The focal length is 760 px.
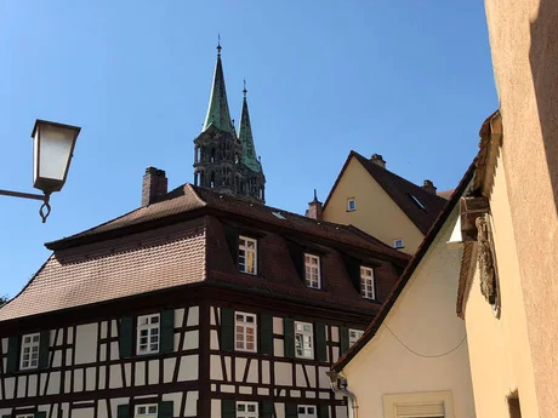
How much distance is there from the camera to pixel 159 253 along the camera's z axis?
2267 centimetres

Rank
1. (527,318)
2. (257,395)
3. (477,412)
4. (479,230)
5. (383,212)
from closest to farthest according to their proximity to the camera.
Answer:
(527,318) < (479,230) < (477,412) < (257,395) < (383,212)

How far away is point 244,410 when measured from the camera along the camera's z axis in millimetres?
20600

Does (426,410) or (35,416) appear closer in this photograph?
(426,410)

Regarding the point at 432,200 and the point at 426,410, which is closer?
the point at 426,410

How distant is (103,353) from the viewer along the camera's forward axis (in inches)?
861

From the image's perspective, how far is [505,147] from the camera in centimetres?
484

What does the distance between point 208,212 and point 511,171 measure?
58.6ft

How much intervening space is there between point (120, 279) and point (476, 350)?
15.1m

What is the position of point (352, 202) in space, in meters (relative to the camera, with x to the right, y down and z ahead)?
(3.14, -0.26, 32.50)

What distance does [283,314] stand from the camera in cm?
2259

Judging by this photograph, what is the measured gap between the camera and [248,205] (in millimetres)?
26581

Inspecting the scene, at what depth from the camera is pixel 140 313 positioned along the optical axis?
2163 centimetres

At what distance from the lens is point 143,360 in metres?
21.0

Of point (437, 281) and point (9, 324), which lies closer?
point (437, 281)

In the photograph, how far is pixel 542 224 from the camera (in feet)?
12.4

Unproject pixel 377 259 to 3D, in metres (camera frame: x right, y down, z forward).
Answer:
(3.61, 1.86, 27.77)

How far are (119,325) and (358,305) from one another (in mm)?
7825

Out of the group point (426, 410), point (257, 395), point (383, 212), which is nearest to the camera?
point (426, 410)

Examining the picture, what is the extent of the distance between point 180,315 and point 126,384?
7.92 ft

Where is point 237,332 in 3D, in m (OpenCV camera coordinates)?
(-1.16, 3.43, 21.27)

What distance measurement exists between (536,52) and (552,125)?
0.44 meters

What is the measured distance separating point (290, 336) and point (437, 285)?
1012 centimetres
